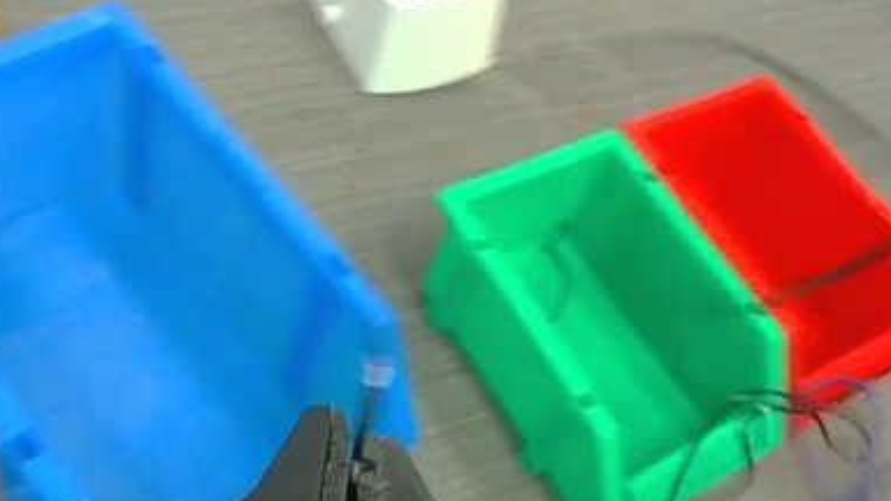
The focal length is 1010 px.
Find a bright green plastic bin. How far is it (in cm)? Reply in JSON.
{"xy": [616, 332], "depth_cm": 55.9}
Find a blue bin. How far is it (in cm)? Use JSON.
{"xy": [138, 305], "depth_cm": 50.4}
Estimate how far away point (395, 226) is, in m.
0.57
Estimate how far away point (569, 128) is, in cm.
63.7
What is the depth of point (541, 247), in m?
0.58
